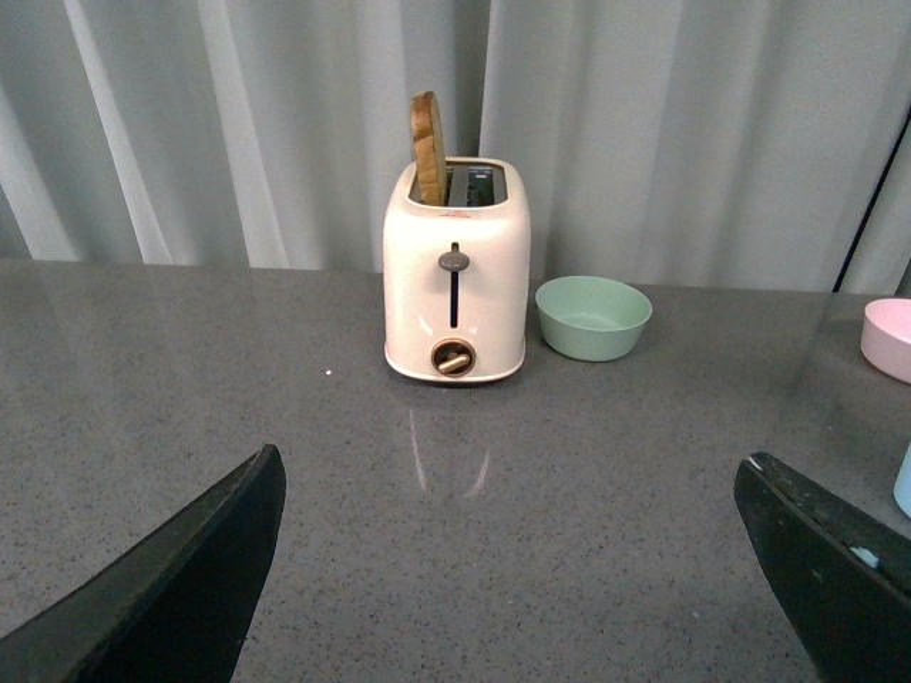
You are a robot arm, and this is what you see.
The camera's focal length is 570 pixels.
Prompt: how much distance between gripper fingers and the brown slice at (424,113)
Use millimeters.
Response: 443 mm

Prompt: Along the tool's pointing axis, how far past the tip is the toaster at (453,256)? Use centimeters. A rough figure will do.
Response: 34 cm

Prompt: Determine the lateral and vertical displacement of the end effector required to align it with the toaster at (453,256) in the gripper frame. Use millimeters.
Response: 10 mm left, 88 mm down

